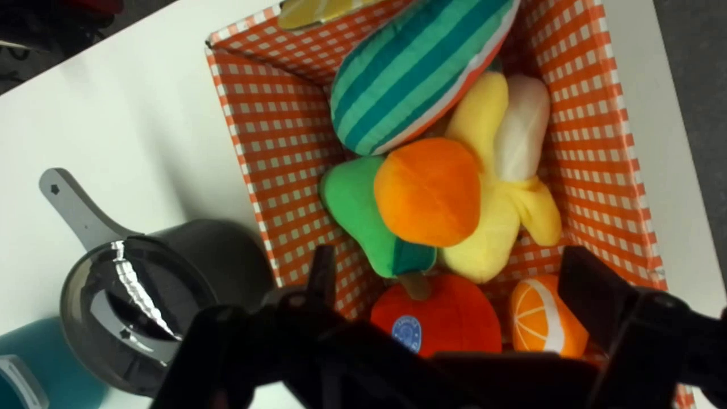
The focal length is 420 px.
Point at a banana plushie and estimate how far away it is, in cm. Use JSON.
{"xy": [498, 124], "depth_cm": 20.8}
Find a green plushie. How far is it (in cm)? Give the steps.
Position in the image: (400, 257)
Endpoints: (343, 163), (405, 272)
Span in pixels = √((405 - 343)² + (272 - 163)²) = 125 px
True span ≈ 7.5 cm
Distance from the camera = focal length × true span / span in pixels = 420 × 7.5 / 125 = 25.2 cm
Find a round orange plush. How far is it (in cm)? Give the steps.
Position in the image: (427, 179)
Endpoints: (427, 138), (427, 245)
Span in pixels = 245 - 138 = 107 px
True span ≈ 5.3 cm
Distance from the camera = focal length × true span / span in pixels = 420 × 5.3 / 107 = 20.8 cm
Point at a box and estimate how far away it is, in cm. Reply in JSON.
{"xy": [274, 66], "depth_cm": 24.8}
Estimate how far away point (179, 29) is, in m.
0.323
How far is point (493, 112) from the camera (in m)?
0.204
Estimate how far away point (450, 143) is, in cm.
20.7
